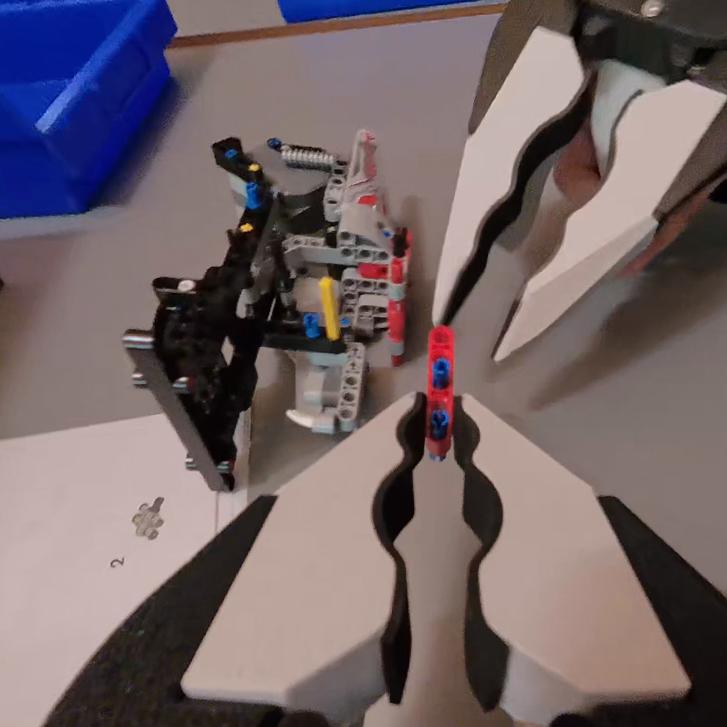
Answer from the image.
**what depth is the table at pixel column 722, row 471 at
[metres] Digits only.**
0.17

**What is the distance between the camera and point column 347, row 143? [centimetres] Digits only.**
38

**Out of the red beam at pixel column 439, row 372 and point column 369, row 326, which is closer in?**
red beam at pixel column 439, row 372

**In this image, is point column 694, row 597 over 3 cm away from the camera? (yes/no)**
Yes.

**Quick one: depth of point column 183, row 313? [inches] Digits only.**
8

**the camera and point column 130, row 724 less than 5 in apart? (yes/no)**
Yes.

